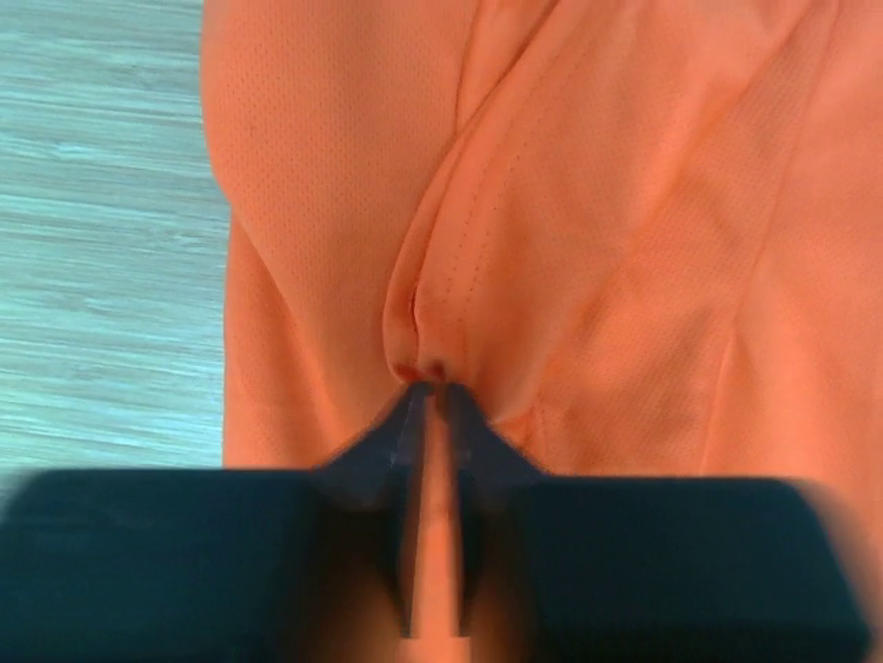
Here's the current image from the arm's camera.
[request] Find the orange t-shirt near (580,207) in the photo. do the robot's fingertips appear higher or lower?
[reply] The robot's fingertips are lower in the photo.
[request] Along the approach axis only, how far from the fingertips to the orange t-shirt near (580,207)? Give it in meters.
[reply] The orange t-shirt near (580,207) is 0.031 m ahead.
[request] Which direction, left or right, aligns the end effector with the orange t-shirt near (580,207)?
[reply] That's right.
